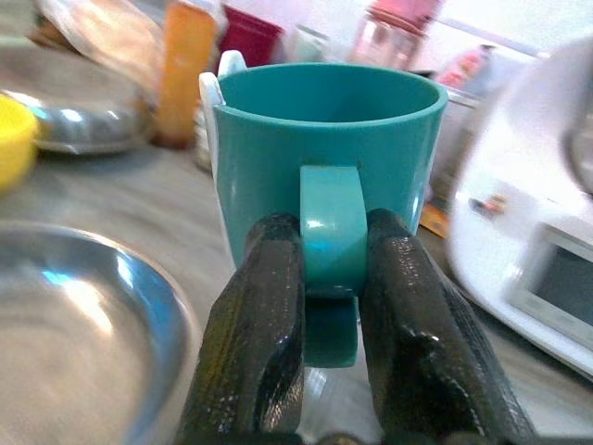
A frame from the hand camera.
the spot at (103,361) depth (from camera) (centimetres) = 19
the spot at (103,361) / the spot at (398,120) distance (centimetres) = 18
the spot at (115,350) depth estimate (centimetres) = 19
estimated depth of the spot at (184,326) (centimetres) = 20
real distance the spot at (69,347) to the spot at (8,94) (centimetres) = 24
camera depth of the spot at (398,120) (centimetres) = 9
